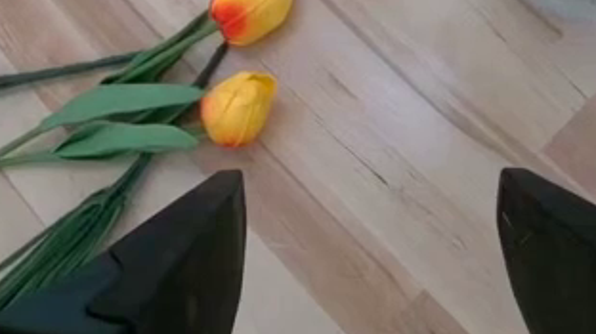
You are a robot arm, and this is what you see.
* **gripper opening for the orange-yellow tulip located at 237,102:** 3.5 centimetres
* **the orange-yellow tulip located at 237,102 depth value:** 30.4 centimetres
